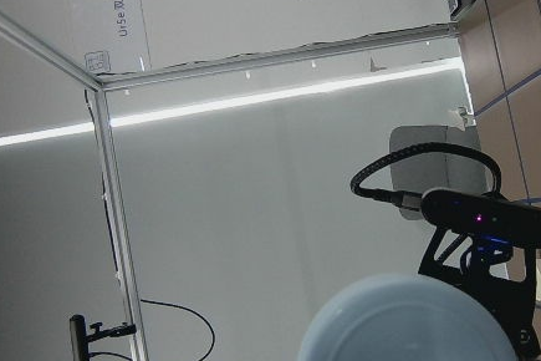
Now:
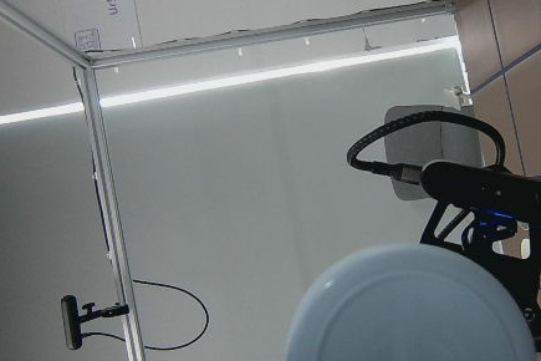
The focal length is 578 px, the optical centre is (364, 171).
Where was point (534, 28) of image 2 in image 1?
[535, 52]
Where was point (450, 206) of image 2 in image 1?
[449, 231]
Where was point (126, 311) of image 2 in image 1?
[133, 331]
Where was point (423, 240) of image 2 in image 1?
[422, 267]
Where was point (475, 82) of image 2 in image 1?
[479, 104]
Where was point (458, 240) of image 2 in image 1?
[456, 264]
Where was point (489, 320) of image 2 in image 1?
[481, 347]
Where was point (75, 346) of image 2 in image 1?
out of view
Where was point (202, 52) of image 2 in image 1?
[210, 75]
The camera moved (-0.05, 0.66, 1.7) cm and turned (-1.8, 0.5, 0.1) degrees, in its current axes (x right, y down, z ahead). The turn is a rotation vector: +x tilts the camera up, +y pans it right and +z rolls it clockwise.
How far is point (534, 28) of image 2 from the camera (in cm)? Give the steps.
Same point in image 1: (535, 52)
Lens distortion: small
With the camera's turn undone = (535, 52) rotated by (1.8, -0.5, -0.1) degrees = (530, 33)
Disparity in y = 33 - 28 = 5 px, too small to triangulate
Estimated depth: about 106.7 cm
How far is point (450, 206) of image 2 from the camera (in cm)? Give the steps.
Same point in image 1: (449, 231)
Lens distortion: small
With the camera's turn undone = (449, 231) rotated by (1.8, -0.5, -0.1) degrees = (444, 212)
Disparity in x = 444 - 450 = -6 px, too small to triangulate
Estimated depth: about 34.5 cm
